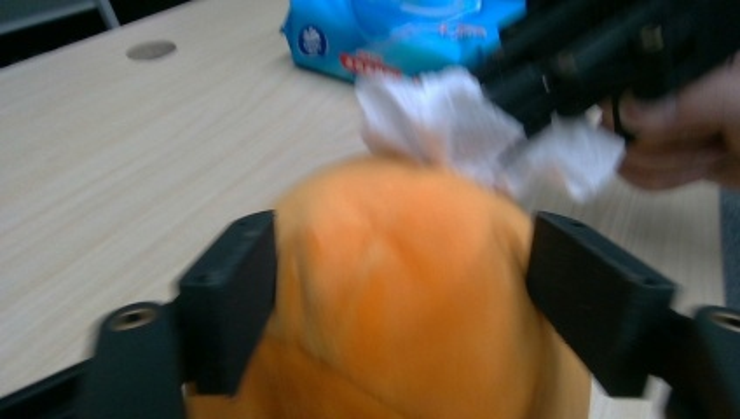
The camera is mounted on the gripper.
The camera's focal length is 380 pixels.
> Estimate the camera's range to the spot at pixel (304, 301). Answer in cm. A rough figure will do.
9 centimeters, roughly.
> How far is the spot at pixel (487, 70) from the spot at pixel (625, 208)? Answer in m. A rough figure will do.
Best guess: 0.17 meters.
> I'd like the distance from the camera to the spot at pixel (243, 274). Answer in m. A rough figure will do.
I'd estimate 0.07 meters.
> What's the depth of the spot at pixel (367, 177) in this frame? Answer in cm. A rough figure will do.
12 centimeters or so.
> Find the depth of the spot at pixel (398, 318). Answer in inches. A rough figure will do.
That's 4 inches.
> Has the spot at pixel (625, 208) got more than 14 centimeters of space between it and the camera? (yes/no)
Yes
